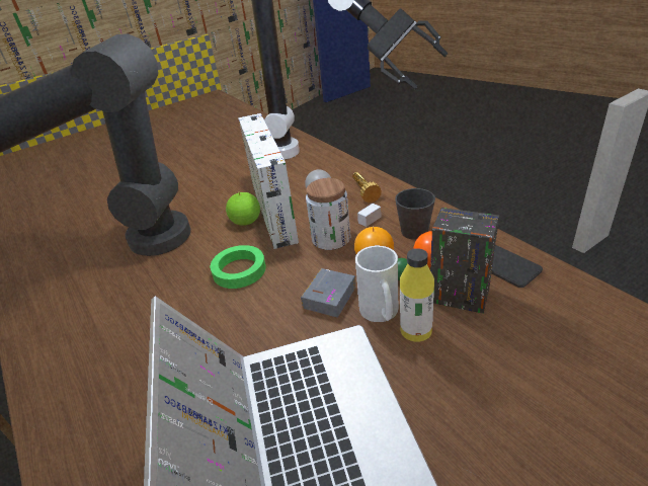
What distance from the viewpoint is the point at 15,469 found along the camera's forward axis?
164.1cm

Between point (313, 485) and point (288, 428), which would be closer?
point (313, 485)

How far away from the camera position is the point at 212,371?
26.00 inches

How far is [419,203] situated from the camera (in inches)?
39.68

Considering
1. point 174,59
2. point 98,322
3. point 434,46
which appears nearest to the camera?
point 98,322

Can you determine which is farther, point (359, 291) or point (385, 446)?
point (359, 291)

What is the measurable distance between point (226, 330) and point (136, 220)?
34.2 cm

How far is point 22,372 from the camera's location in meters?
0.808

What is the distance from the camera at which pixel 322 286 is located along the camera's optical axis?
863 millimetres

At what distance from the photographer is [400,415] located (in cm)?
65.6

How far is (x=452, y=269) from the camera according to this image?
2.556 feet

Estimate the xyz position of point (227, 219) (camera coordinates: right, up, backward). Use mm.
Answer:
(-231, 57, -1135)

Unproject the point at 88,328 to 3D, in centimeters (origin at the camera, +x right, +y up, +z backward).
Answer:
(-43.5, -15.8, -87.8)

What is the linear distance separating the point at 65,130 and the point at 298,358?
1406 mm

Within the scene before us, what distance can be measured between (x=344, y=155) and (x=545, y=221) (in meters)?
1.576

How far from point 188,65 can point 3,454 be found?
1572mm

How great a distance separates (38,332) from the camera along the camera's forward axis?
0.883m
